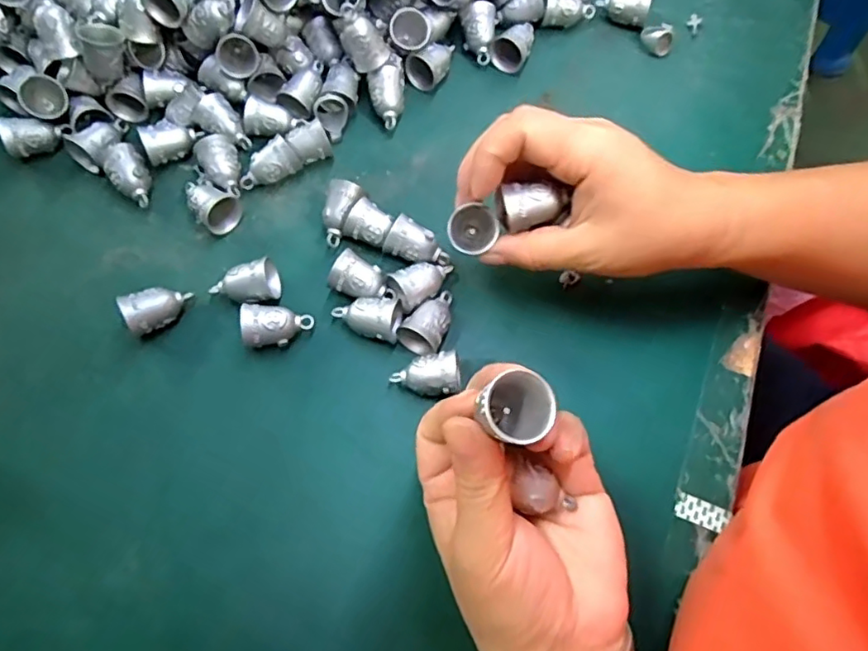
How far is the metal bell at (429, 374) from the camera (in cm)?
31.5
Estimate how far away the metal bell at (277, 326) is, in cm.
32.4
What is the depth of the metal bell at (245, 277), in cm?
33.2
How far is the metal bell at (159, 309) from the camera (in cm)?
32.6
